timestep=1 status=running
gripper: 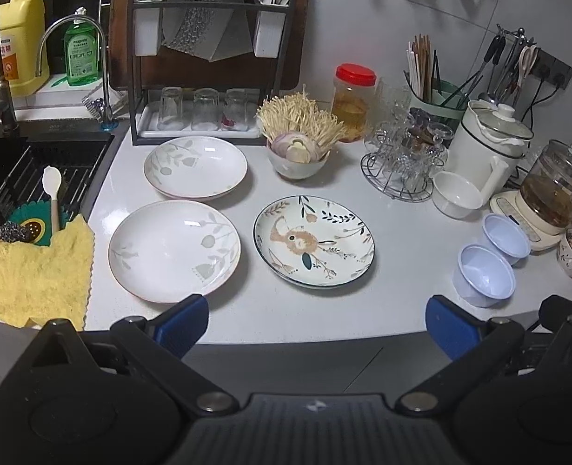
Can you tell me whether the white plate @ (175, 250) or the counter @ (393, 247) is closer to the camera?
white plate

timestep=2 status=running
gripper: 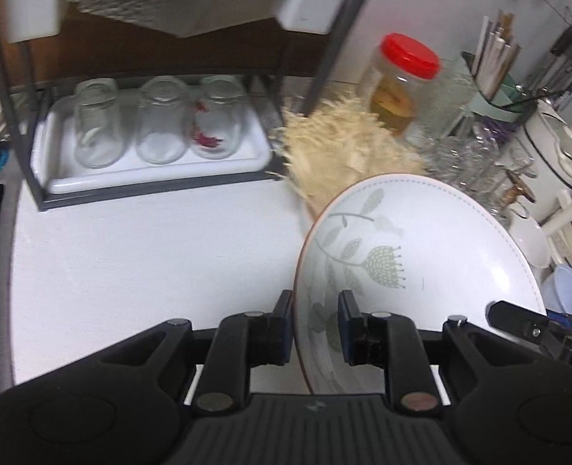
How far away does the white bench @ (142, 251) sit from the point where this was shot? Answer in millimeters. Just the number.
327

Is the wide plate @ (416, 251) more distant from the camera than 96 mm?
Yes.

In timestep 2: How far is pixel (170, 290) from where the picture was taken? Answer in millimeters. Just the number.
317

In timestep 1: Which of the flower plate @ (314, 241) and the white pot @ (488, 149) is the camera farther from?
white pot

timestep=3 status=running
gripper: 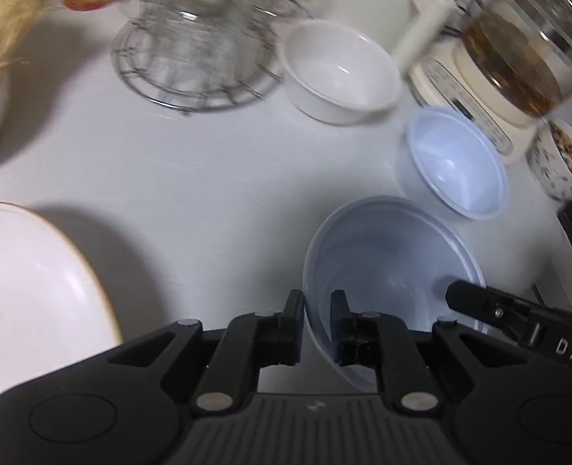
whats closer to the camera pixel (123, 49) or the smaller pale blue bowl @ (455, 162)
pixel (123, 49)

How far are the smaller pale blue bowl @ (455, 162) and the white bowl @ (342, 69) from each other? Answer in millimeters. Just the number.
155

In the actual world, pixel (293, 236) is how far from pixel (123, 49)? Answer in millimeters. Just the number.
246

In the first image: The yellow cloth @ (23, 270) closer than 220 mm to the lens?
No.

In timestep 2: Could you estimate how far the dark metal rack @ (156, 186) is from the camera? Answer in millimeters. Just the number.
362

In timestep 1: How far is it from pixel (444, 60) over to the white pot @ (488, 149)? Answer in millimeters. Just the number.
295

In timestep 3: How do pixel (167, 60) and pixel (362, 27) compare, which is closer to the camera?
pixel (167, 60)

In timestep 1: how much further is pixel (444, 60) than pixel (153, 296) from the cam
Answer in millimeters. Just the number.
334

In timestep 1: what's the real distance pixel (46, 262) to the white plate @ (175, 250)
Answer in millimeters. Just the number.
209

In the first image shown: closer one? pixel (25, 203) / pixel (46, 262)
pixel (46, 262)

